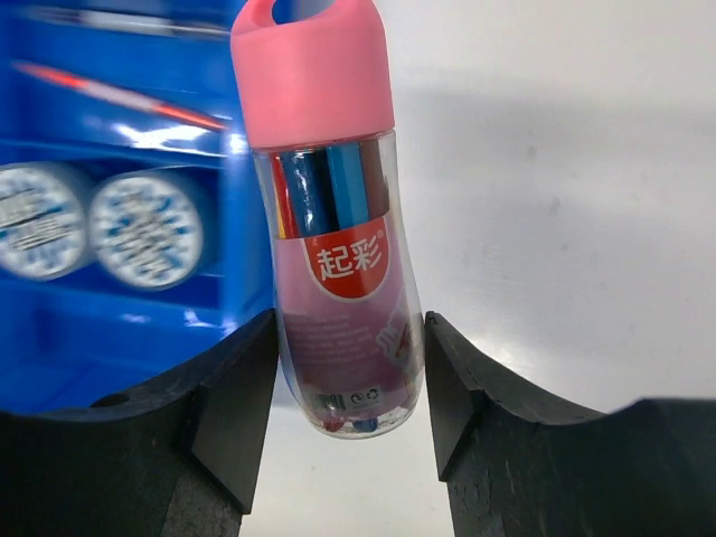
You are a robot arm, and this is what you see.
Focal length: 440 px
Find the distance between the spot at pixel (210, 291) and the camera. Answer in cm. around 30.7 cm
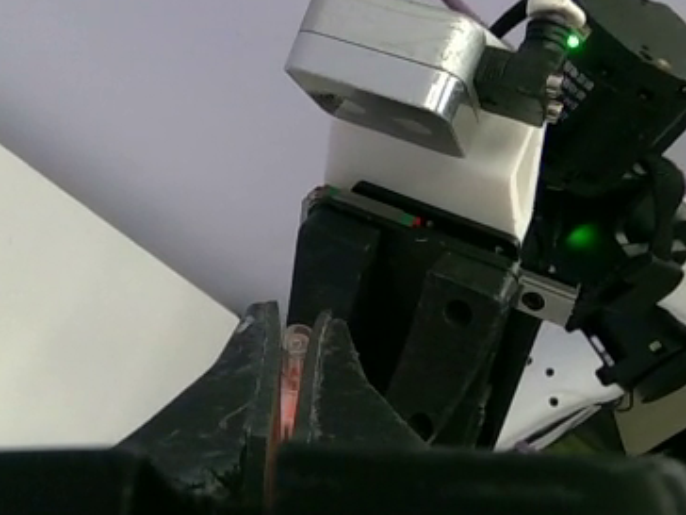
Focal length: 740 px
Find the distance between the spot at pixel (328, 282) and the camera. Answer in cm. around 20.0 cm
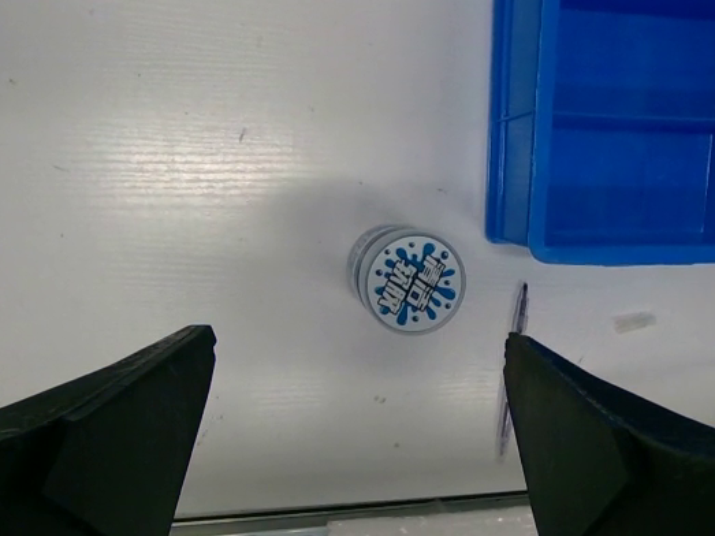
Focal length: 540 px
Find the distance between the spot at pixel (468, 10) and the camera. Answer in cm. around 37.3 cm
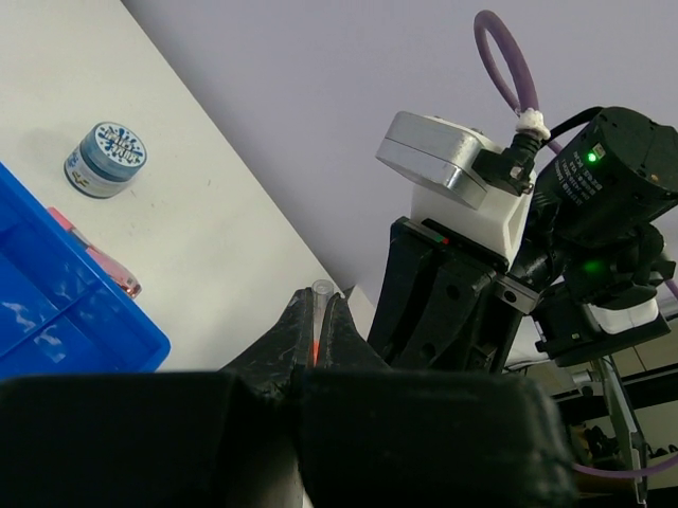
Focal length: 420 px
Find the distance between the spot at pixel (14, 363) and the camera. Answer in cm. around 36.2 cm
